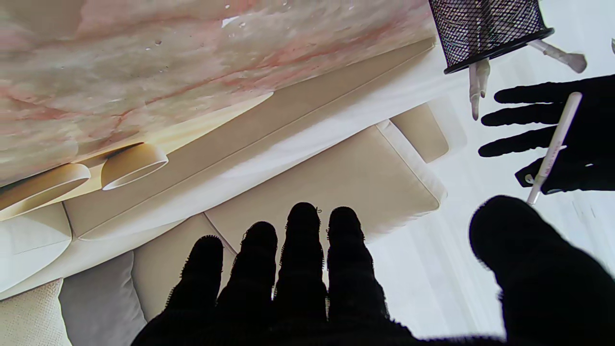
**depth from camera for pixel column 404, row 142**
Approximately 56 cm.

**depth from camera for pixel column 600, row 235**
Approximately 58 cm.

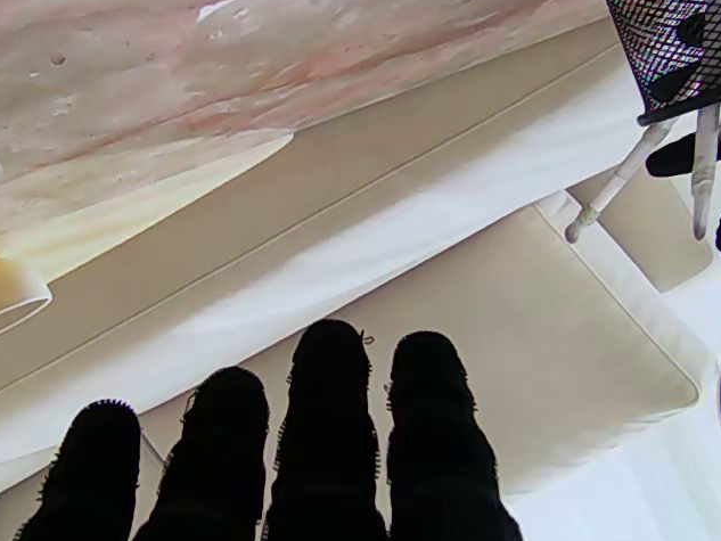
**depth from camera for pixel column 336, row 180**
Approximately 55 cm.

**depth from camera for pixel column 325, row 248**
Approximately 53 cm.

